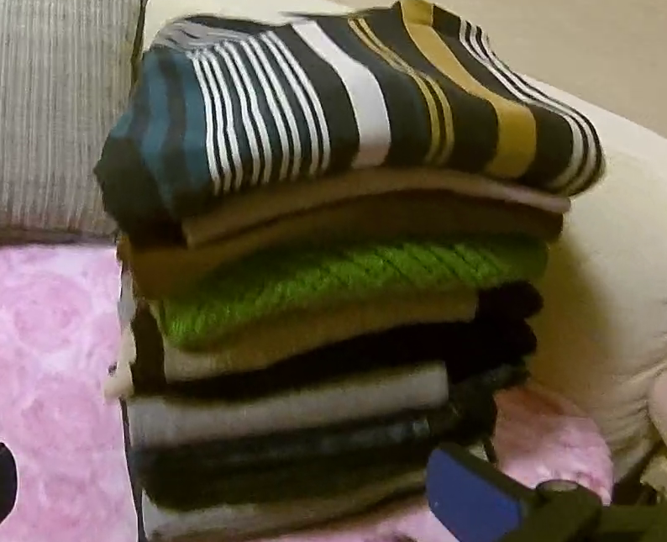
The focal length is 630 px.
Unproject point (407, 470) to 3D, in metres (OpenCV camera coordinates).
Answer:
(0.062, 0.156, 0.485)

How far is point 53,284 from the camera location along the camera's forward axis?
721mm

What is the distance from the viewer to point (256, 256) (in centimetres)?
34.9

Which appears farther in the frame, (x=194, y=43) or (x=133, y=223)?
(x=194, y=43)

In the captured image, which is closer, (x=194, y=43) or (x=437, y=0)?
(x=194, y=43)

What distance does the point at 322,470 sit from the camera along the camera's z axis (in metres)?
0.453

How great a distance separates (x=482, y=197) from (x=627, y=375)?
1.327 ft

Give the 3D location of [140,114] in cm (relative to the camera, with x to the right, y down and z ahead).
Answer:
(-11.2, -9.4, 35.7)

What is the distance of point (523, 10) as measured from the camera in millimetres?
822

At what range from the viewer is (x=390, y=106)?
1.080 feet

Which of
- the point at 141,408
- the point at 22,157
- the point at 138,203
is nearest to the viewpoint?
the point at 138,203

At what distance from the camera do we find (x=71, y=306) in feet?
2.288

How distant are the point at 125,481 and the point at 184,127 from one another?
34.0cm

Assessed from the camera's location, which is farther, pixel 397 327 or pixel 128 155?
pixel 397 327

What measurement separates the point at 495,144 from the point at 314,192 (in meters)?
0.109

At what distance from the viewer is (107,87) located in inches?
32.43

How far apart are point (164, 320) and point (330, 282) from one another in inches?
3.85

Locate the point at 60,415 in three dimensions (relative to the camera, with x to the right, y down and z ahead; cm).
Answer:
(-26.3, 14.0, 56.7)

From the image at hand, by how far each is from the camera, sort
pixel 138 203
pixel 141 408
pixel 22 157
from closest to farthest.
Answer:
pixel 138 203
pixel 141 408
pixel 22 157

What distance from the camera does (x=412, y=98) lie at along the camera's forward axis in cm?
33.5

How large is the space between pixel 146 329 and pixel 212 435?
0.088 m

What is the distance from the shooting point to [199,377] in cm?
38.6
